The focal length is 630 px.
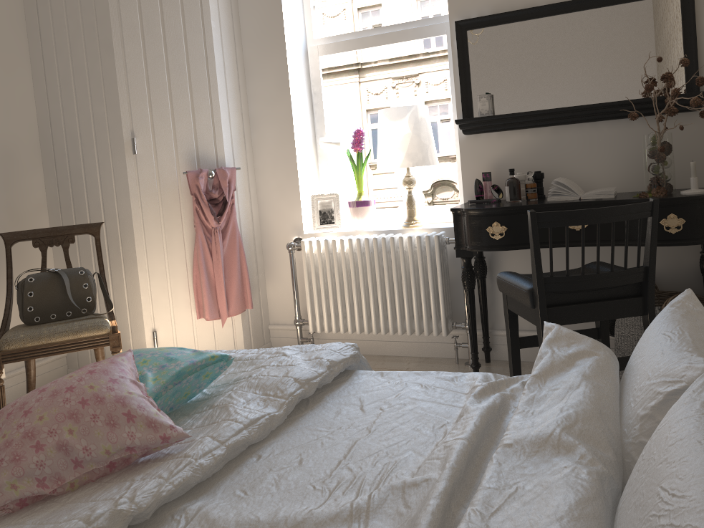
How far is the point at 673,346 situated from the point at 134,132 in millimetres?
2823

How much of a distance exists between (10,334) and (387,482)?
7.06 ft

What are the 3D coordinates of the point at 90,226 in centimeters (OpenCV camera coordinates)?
(-132, -19, 317)

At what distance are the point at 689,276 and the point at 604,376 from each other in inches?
72.6

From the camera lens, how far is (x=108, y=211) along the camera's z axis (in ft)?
11.0

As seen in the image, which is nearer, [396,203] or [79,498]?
[79,498]

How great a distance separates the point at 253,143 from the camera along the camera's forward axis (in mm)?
3680

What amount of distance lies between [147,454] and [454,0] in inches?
103

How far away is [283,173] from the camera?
363 centimetres

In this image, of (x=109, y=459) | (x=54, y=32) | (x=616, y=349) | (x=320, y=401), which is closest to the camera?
(x=109, y=459)

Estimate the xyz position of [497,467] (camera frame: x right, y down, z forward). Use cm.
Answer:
(25, 34, 111)

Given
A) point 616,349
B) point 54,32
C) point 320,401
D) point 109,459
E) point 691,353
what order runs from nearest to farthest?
point 691,353, point 109,459, point 320,401, point 616,349, point 54,32

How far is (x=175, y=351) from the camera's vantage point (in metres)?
1.65

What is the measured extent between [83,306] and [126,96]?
1.11m

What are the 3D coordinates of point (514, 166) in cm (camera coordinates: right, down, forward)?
(81, -48, 310)

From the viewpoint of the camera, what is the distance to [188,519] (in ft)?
3.66

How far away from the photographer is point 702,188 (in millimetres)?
2735

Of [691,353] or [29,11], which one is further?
[29,11]

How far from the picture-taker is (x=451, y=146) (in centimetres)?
347

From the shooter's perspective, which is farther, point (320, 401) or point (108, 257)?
point (108, 257)

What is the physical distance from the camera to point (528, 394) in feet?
4.49

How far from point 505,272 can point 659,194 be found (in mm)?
725

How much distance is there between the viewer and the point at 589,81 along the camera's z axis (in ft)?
9.48
